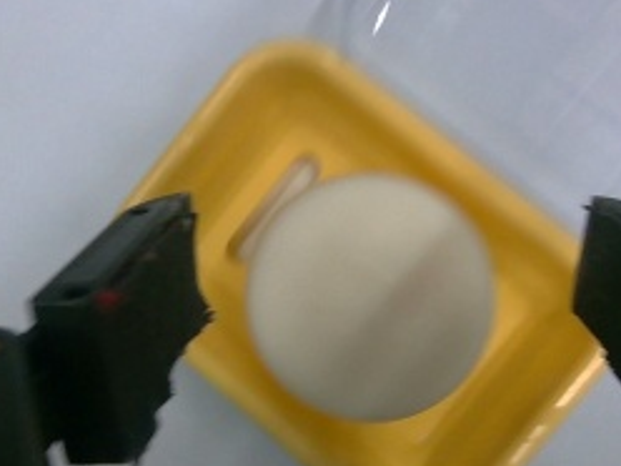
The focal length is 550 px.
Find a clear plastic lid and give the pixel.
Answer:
[584, 51]

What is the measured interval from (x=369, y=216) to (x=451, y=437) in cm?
8.5

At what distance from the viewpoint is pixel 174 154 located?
0.15 m

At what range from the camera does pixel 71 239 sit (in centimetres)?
19.9

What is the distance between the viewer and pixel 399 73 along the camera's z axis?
18.0cm

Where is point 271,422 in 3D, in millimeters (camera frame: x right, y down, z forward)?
(-10, 51, 150)

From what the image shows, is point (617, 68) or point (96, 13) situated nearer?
point (617, 68)

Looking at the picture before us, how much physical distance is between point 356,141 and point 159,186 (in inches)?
2.42

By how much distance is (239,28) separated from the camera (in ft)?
0.62

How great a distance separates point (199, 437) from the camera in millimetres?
190

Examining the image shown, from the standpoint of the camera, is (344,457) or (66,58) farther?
(66,58)

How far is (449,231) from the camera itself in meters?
0.12

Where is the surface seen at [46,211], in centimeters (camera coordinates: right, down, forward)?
(-9.5, -0.8, 20.1)

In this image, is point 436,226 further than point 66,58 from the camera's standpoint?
No

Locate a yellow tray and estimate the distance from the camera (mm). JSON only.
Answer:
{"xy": [509, 412], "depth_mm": 154}

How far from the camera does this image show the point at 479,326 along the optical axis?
4.88 inches

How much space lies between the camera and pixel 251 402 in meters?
0.15

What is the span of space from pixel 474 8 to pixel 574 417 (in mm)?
137

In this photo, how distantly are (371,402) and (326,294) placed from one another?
0.088 ft
